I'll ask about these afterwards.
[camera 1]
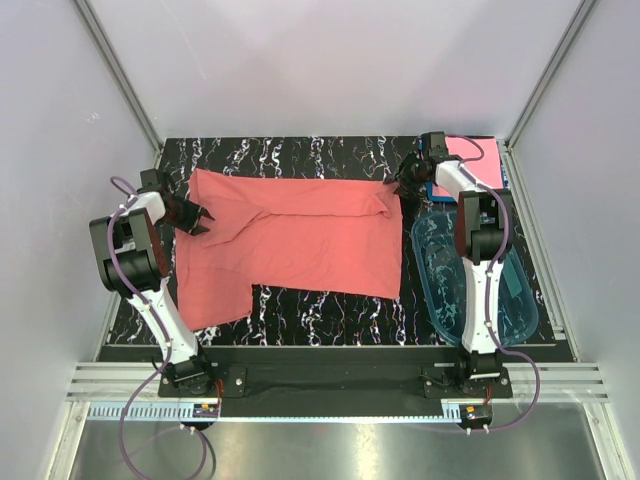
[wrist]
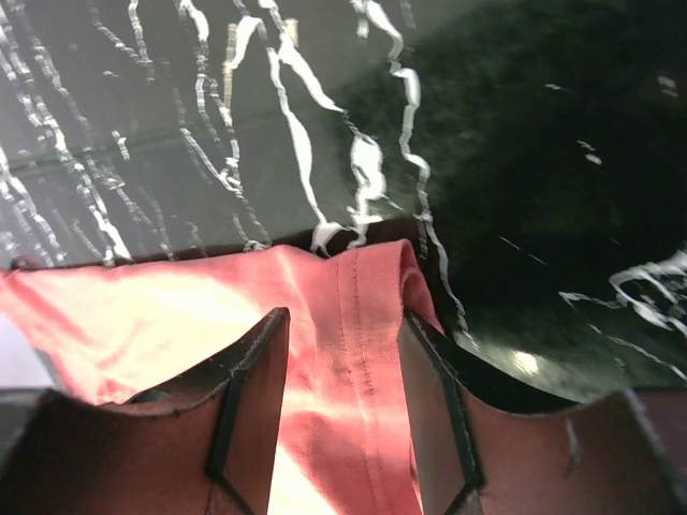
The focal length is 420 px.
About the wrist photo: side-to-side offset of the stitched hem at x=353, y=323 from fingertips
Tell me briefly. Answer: Estimate: 0.4 cm right.
